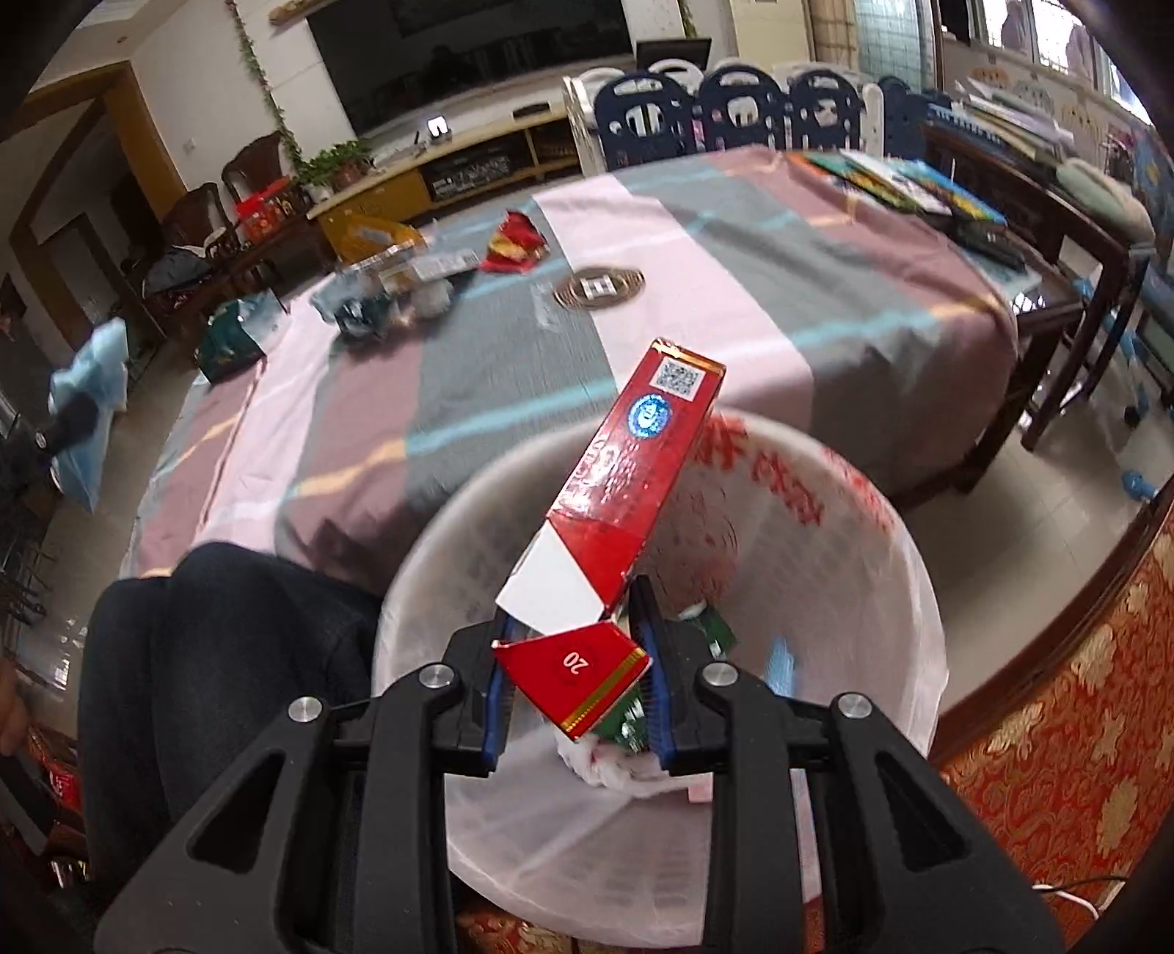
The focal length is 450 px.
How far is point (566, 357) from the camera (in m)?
0.332
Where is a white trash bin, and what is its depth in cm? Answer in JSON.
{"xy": [768, 528], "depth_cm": 27.1}
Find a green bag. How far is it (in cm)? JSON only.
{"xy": [226, 349], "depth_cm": 48.7}
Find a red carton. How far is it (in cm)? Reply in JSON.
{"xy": [572, 574], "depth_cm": 9.1}
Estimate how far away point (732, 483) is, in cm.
27.0
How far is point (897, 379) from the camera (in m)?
0.278
